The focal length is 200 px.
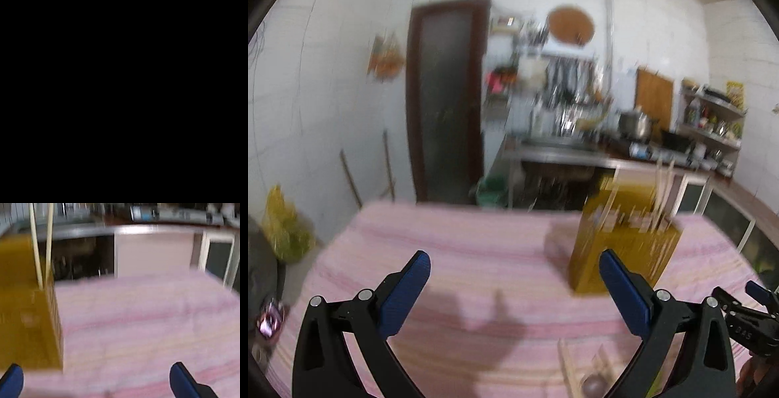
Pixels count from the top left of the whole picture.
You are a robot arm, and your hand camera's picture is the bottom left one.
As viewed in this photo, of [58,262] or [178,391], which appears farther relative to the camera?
[58,262]

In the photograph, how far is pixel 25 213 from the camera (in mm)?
1248

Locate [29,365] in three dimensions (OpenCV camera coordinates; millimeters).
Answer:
(-118, 86, 241)

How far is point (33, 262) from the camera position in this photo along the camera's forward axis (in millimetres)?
251

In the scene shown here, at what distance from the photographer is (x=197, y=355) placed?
0.951 feet

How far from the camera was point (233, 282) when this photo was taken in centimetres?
135.5

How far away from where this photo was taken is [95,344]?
0.306 meters

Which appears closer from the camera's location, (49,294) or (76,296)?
(49,294)

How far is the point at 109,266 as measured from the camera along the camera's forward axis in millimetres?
1136

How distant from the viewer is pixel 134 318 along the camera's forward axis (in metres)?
0.360

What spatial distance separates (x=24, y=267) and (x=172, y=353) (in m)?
0.247

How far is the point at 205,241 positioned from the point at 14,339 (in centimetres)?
124.2

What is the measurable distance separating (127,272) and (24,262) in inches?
36.90

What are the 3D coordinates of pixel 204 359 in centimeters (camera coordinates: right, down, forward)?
(13.1, 8.8, 28.1)

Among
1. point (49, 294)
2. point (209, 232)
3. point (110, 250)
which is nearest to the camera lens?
point (49, 294)

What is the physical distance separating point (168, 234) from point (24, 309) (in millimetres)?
1081

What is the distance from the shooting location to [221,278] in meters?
1.407

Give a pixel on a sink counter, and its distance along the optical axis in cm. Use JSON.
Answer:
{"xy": [81, 223], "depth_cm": 105.1}
